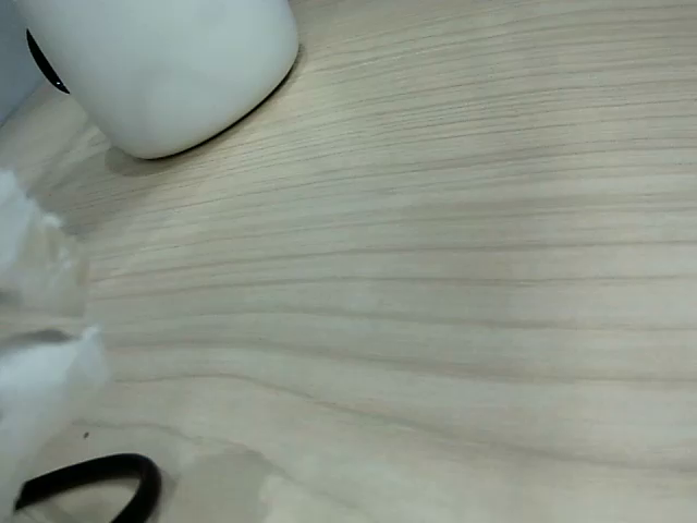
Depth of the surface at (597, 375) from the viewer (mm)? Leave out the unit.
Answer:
90
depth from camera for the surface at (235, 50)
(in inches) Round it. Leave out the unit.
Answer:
7
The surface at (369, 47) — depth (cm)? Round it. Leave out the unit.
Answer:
20
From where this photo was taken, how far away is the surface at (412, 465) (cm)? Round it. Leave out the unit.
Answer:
9
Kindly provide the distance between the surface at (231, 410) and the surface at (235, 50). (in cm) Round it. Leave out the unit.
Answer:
11
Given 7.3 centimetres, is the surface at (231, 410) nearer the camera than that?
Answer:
no
